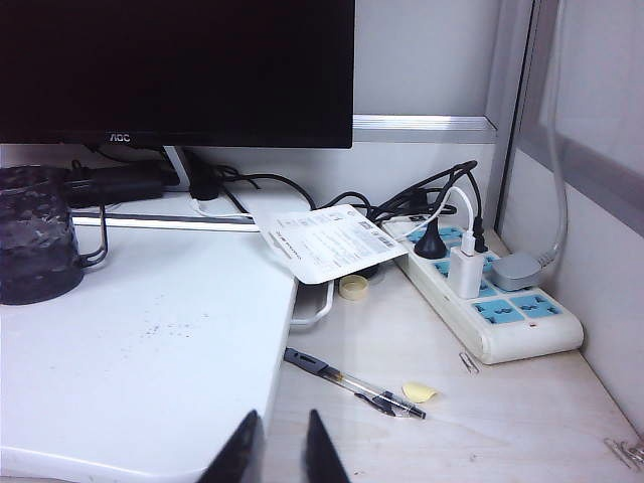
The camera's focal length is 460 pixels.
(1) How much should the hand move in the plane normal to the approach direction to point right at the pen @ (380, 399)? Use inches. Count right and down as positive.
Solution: (2, 8)
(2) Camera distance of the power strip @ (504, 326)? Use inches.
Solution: 15
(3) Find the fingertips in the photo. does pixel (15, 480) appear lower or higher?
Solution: lower
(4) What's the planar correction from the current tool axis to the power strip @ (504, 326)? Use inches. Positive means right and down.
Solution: (6, 7)
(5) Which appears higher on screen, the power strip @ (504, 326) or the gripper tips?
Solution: the power strip @ (504, 326)
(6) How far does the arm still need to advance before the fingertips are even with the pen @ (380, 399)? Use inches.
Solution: 7
